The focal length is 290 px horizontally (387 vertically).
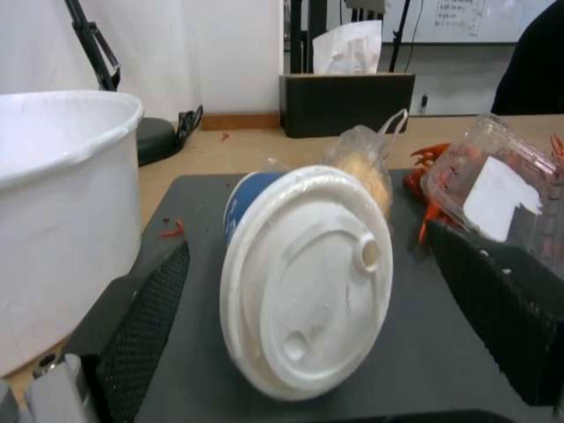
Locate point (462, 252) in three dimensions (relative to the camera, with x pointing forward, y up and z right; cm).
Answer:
(9.6, -0.9, 6.1)

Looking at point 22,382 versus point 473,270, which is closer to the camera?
point 473,270

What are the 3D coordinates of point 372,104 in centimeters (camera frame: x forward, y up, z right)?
(50.6, 14.9, 15.9)

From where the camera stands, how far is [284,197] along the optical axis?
12.2cm

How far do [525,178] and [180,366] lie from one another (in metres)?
0.344

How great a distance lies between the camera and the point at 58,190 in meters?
0.150

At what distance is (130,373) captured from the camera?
7.8 centimetres

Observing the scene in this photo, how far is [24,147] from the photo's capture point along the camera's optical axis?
27.4 cm

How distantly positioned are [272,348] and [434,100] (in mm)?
3062

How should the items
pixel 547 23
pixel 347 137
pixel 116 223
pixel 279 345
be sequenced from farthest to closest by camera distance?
pixel 547 23 → pixel 347 137 → pixel 116 223 → pixel 279 345

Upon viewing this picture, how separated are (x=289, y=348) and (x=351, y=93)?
0.433 meters

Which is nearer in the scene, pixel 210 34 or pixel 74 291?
pixel 74 291

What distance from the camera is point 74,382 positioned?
6.3 centimetres

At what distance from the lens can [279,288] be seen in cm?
12.1

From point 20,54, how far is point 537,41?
2.073 m

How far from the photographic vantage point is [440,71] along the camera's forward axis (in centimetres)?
258.4

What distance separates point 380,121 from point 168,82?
1.374 feet

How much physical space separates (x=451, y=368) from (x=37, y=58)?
0.743 metres

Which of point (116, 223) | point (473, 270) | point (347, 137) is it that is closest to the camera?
point (473, 270)

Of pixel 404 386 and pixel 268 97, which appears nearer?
pixel 404 386

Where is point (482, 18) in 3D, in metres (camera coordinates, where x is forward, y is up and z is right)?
(2.243, 1.184, 1.585)

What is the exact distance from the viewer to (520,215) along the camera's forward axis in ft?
0.802

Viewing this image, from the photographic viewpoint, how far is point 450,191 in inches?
9.41
